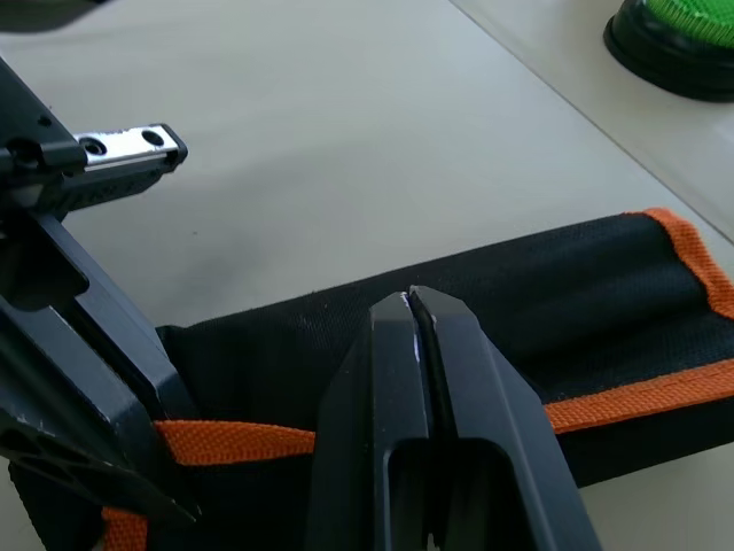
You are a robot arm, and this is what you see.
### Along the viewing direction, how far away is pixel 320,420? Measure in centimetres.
6.3

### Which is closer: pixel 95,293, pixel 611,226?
pixel 95,293

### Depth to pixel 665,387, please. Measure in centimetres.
11.2

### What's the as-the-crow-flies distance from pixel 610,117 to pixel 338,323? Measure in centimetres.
20.8

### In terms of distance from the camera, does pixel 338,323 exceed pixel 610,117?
nope

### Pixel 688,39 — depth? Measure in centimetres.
26.4

